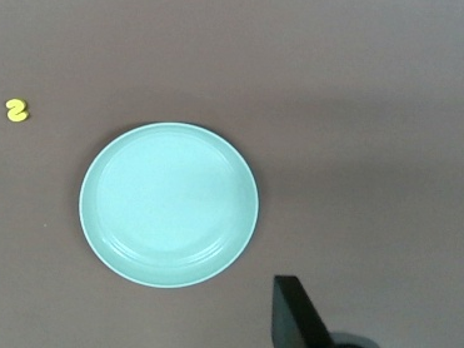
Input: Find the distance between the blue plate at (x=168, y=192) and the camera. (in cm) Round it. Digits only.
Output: 56
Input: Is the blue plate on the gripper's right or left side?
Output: right
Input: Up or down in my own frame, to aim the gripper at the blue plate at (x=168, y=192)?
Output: down
